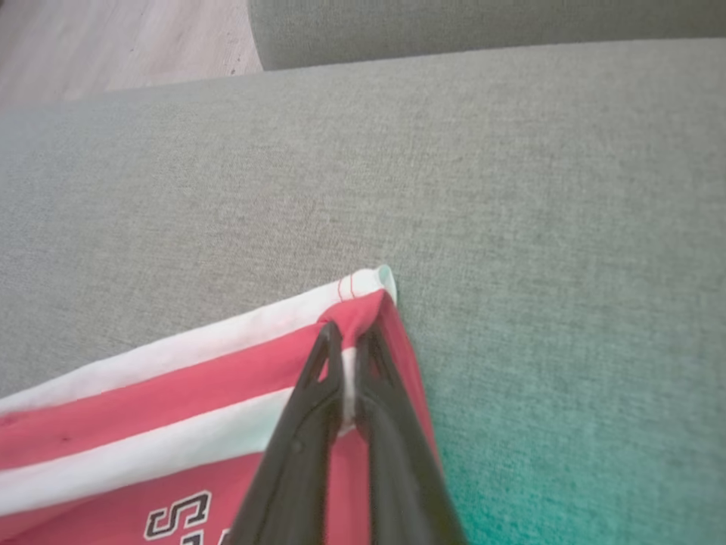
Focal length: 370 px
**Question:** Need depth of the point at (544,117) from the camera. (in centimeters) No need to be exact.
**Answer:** 14 centimeters

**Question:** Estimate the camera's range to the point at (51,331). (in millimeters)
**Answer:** 176 millimeters

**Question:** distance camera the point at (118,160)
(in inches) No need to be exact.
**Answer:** 9 inches

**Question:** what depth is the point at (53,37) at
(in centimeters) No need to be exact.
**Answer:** 130 centimeters

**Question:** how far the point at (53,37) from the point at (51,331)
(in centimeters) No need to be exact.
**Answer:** 171 centimeters

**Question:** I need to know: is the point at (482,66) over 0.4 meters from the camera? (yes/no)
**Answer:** no

